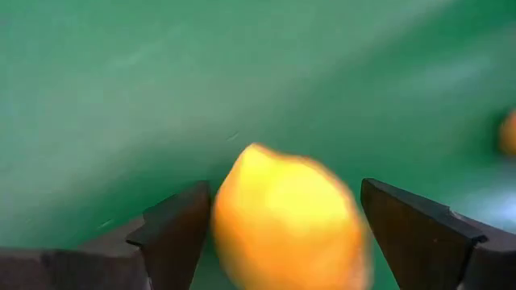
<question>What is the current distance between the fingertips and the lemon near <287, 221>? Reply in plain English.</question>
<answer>Measured at the fingertips, my distance to the lemon near <287, 221> is 20 mm.</answer>
